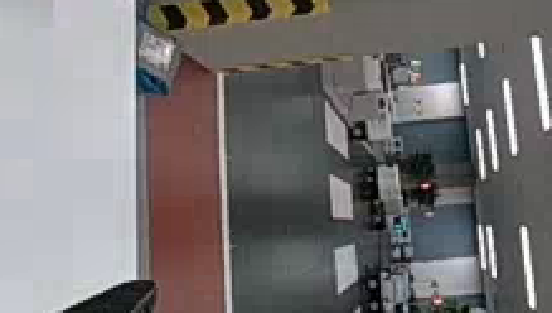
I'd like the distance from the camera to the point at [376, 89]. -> 854.5 cm
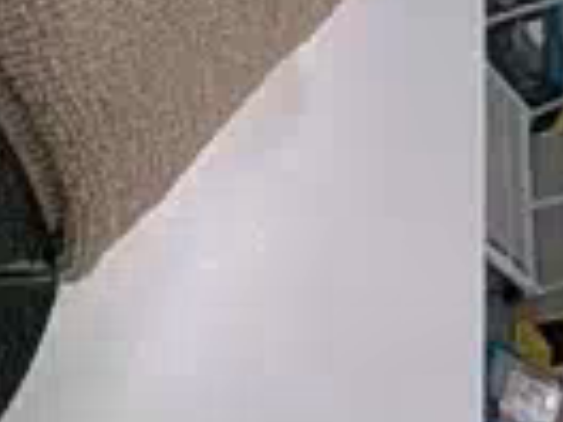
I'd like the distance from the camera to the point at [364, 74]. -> 38.9 cm
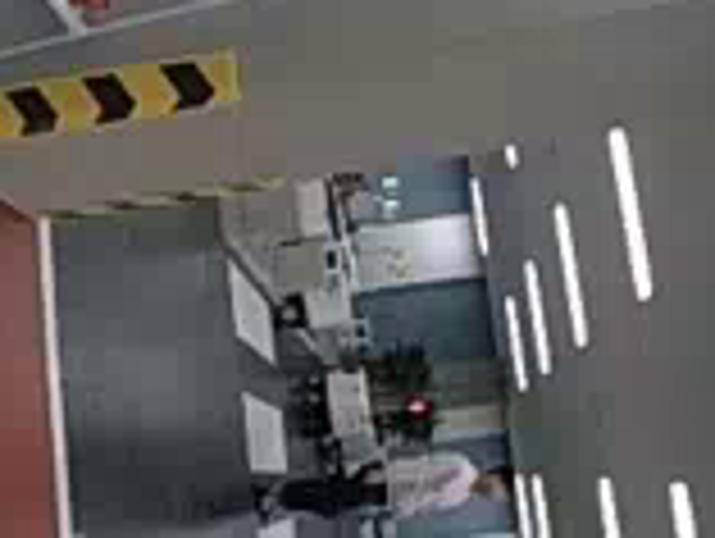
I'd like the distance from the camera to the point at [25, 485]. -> 284.4 cm
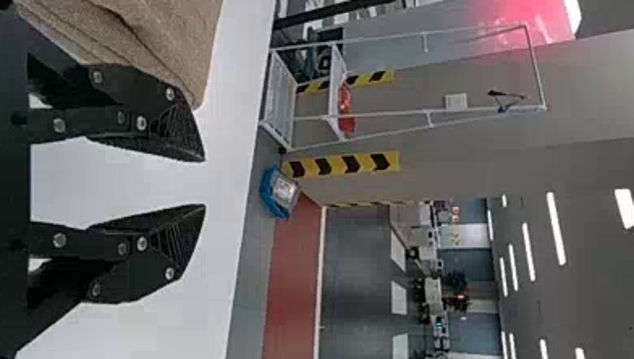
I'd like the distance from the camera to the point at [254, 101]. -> 54.0 cm
